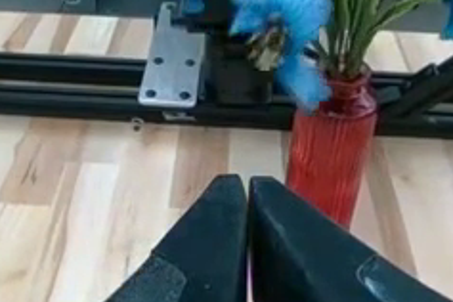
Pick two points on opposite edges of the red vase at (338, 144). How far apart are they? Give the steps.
Actual size ≈ 4.9 cm
Endpoints: (291, 131), (367, 152)
Apparent size = sqrt((367 - 291)^2 + (152 - 131)^2) = 79 px
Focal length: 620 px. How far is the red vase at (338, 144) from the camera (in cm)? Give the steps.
Depth = focal length * actual size / apparent size = 620 * 4.9 / 79 = 38.5 cm
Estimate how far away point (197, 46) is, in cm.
60.3
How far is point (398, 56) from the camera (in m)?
0.63
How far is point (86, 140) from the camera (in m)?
0.52
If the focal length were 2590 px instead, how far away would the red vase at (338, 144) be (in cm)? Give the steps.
Depth = focal length * actual size / apparent size = 2590 * 4.9 / 79 = 160.6 cm
